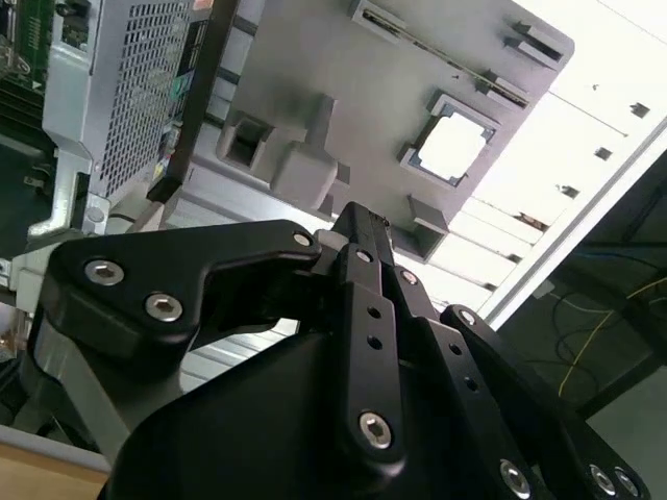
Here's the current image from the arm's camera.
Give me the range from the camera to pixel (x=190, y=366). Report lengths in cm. 50.9
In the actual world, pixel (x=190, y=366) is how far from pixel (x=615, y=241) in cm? 130.4
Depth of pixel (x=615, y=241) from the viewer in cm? 126.2
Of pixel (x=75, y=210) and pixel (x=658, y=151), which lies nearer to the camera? pixel (x=75, y=210)
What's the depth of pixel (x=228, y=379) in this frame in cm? 7.0
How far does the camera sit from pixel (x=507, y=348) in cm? 11.2
